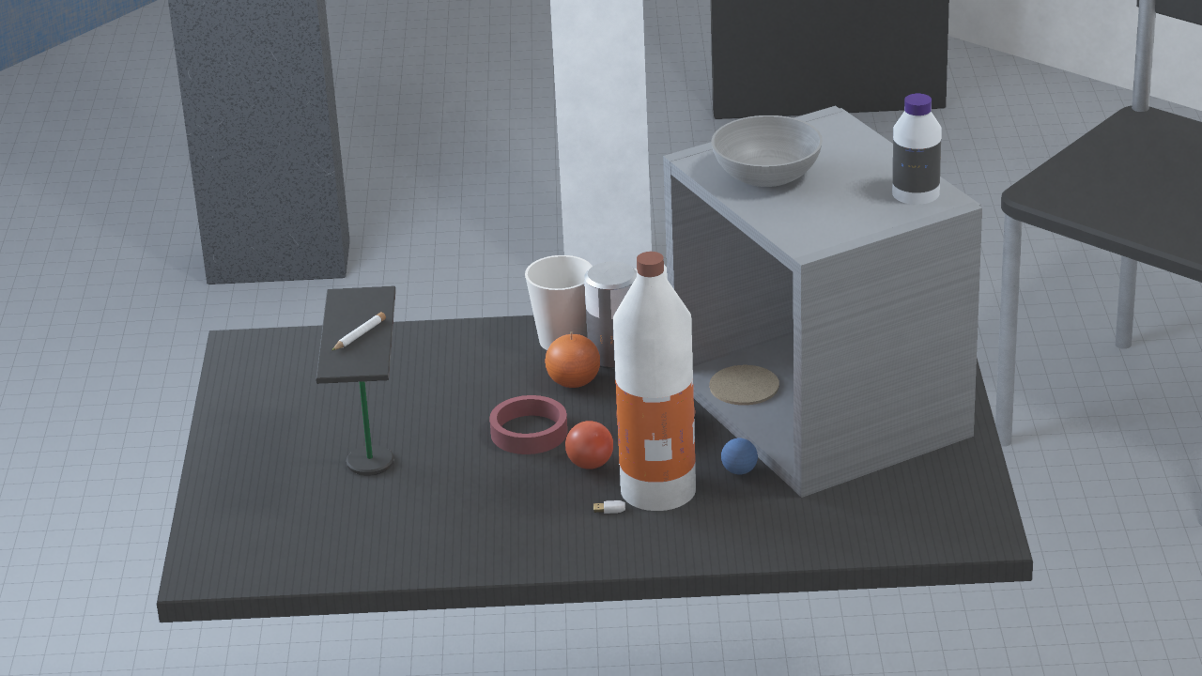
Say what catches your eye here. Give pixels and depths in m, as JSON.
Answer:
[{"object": "bottle", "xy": [654, 391], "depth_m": 2.985}, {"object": "bowl", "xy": [766, 149], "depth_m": 3.132}]

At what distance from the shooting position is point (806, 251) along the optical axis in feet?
9.666

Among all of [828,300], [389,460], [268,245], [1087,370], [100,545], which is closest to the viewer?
[828,300]

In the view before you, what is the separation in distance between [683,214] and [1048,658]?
1.106m

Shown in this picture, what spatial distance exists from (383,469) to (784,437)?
47.7cm

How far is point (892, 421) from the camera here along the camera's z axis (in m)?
3.097

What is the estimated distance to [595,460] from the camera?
3120mm

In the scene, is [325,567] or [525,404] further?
[525,404]

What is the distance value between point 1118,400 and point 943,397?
1450 mm

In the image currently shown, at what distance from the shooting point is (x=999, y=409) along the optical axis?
4354mm

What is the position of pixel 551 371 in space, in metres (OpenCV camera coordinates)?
(-0.061, 0.041, 3.279)

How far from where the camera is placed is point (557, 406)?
3224 millimetres

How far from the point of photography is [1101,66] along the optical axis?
18.049 feet

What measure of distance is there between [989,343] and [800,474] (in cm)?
166.5

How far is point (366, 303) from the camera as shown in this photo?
123.37 inches

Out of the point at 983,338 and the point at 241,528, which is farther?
the point at 983,338

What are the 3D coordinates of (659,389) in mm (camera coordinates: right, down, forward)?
(66, 57, 2984)

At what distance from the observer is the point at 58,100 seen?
222.02 inches
